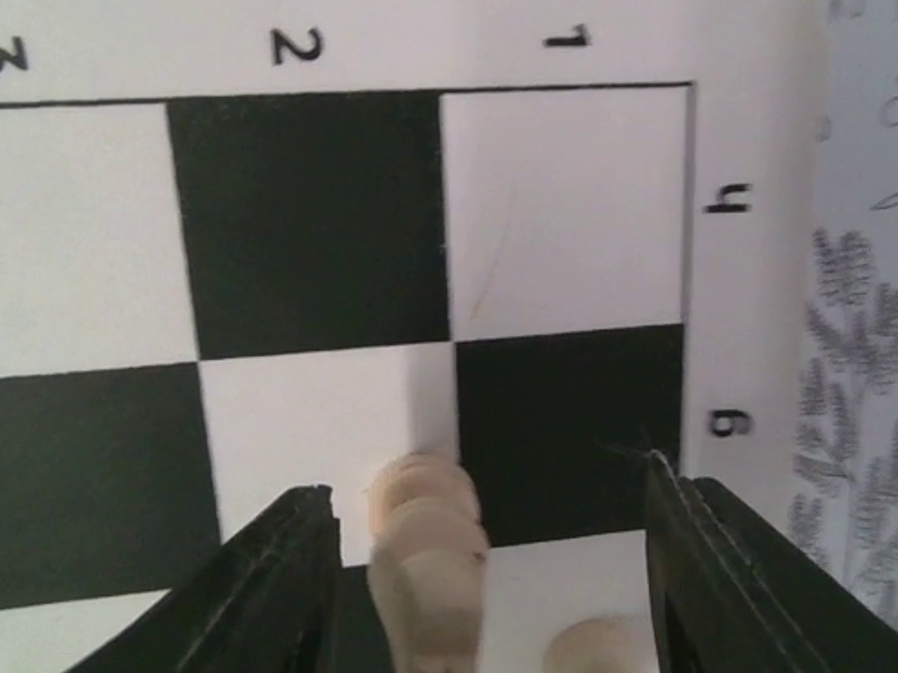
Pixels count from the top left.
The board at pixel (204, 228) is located 5.7 centimetres from the end effector's fingertips.
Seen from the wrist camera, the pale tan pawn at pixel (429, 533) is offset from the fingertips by 1.0 centimetres to the left.
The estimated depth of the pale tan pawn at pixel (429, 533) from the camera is 10.1 centimetres.
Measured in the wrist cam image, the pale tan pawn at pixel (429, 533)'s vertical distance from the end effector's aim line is 0.5 centimetres down.
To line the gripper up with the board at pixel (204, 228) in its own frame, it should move 4.3 centimetres to the left and 2.8 centimetres up.
